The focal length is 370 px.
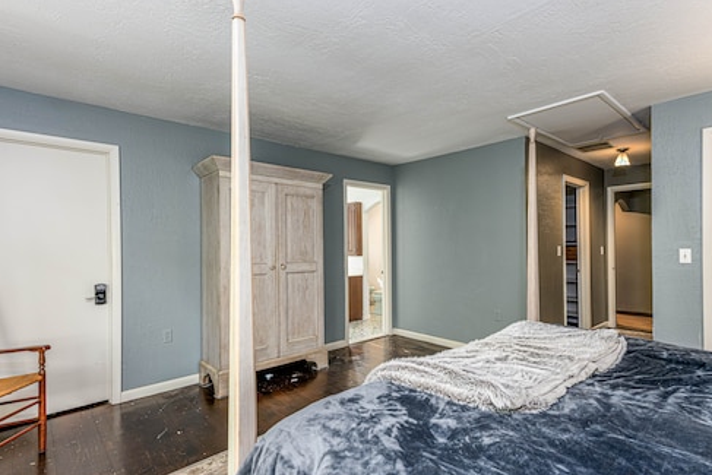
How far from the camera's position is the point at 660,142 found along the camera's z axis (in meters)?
2.85

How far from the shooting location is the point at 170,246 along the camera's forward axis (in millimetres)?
3354

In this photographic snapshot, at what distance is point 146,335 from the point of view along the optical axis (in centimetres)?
322

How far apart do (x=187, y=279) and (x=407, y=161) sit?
9.95 ft

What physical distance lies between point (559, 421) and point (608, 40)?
80.0 inches

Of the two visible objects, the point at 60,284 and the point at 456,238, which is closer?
the point at 60,284

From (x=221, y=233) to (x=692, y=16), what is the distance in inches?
129

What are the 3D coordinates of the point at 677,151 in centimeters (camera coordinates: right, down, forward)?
(248, -67, 276)

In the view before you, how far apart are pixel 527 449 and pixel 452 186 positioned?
382 centimetres

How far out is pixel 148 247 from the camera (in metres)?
3.25

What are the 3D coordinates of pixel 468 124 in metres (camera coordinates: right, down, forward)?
(1.08, -1.07, 3.51)

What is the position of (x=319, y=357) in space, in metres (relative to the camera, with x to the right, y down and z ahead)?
(-0.35, 1.20, 3.77)

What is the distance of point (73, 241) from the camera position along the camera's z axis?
9.83ft

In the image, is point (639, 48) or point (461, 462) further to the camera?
point (639, 48)

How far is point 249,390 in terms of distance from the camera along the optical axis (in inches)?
48.8

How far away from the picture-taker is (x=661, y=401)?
127cm

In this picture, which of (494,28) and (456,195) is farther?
(456,195)

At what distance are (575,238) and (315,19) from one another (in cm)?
467

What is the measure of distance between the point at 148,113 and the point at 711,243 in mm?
4476

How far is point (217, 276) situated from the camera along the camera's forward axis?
124 inches

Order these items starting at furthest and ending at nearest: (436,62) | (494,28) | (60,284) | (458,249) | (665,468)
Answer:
(458,249) > (60,284) > (436,62) > (494,28) > (665,468)

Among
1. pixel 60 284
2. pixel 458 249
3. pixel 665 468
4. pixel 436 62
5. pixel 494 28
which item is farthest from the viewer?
pixel 458 249

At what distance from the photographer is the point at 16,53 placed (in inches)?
88.4
